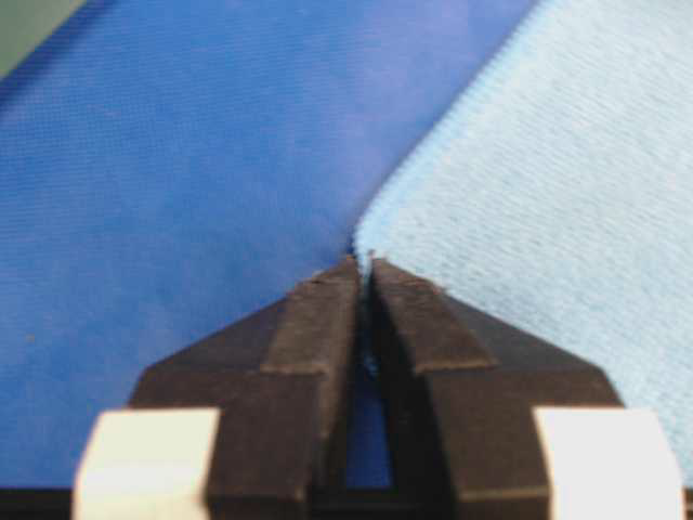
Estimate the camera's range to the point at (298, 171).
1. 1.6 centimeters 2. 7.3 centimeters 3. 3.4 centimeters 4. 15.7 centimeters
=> 4
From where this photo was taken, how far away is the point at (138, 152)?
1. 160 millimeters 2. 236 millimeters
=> 1
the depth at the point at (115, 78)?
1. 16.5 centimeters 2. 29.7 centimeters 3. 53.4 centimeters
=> 1
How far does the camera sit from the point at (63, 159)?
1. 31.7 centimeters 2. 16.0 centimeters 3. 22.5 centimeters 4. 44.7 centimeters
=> 2
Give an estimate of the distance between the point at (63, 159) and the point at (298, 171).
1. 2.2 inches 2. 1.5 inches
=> 1
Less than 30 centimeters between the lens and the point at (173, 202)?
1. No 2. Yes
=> 2
